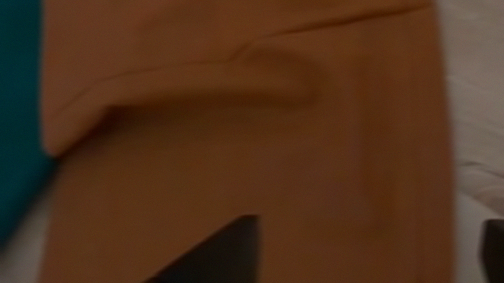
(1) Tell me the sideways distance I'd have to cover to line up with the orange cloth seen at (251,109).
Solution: Just about 4.6 cm to the left.
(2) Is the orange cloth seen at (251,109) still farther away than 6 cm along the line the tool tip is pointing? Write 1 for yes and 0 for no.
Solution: 1
